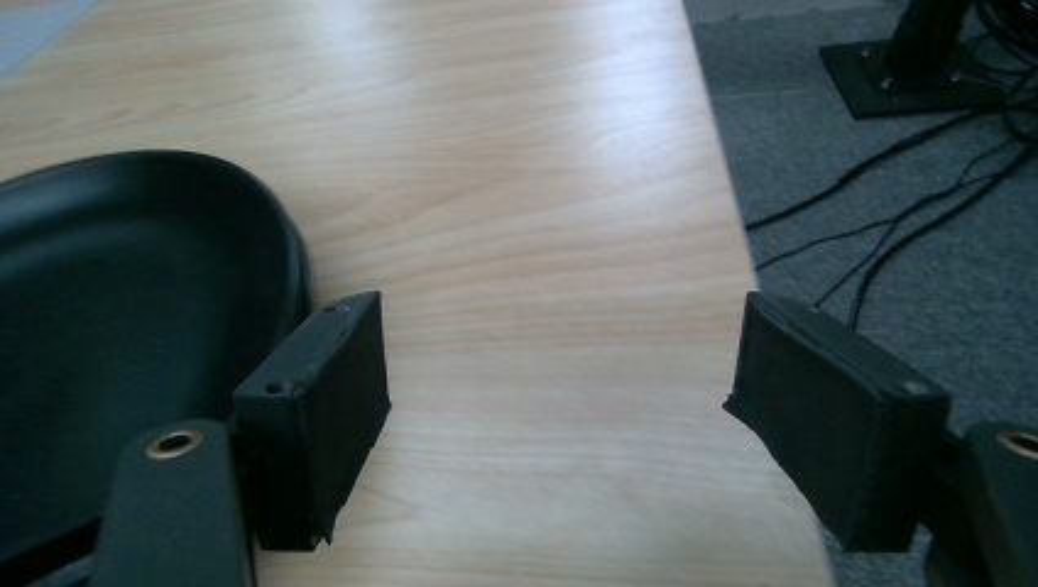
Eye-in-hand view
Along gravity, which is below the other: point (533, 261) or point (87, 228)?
point (533, 261)
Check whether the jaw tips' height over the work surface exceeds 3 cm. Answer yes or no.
Yes.
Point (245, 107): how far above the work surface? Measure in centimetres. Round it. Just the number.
0
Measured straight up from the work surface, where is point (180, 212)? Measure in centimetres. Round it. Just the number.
2
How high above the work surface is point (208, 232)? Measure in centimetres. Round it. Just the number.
2
